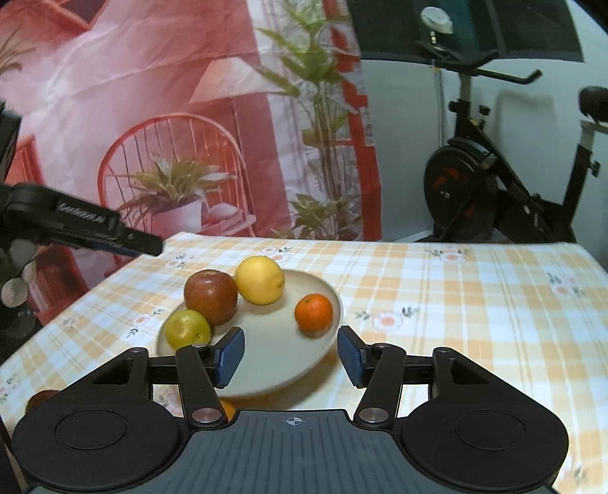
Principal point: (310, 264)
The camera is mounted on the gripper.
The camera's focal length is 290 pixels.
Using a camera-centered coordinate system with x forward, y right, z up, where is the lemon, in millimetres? (311, -34, -16)
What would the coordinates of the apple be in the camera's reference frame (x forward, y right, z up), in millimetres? (289, -83, -27)
